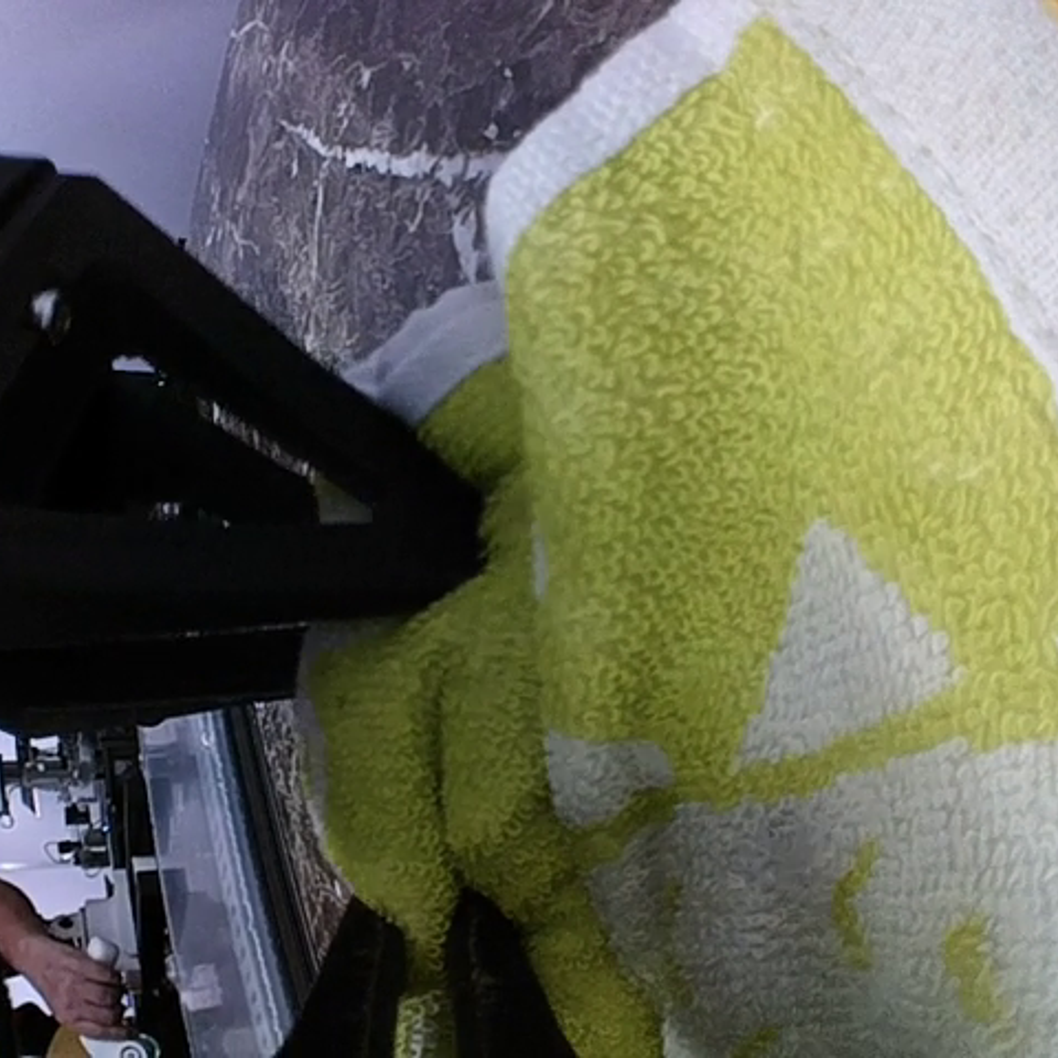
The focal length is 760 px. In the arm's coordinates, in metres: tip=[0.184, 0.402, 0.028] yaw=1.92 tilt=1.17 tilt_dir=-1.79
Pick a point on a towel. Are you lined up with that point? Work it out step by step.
Towel: at (768, 721)
Going straight down, the gripper lands at: (425, 914)
Offset right in the image ≈ 0.046 m
Offset up in the image ≈ 0.032 m
Image right, in the arm's axes = (cos(yaw), sin(yaw)) = (cos(1.92), sin(1.92)) = (-0.342, 0.940)
Image up, in the arm's axes = (-sin(yaw), cos(yaw)) = (-0.940, -0.342)
Move = offset right · image right + offset up · image up = 0.046 · (-0.342, 0.940) + 0.032 · (-0.940, -0.342) = (-0.046, 0.032) m
Target = tip + move = (0.184, 0.402) + (-0.046, 0.032) = (0.138, 0.434) m
Distance to move = √((-0.046)² + 0.032²) = 0.056 m
Lined up (within 0.02 m)? 0.056 ≥ 0.02, so no
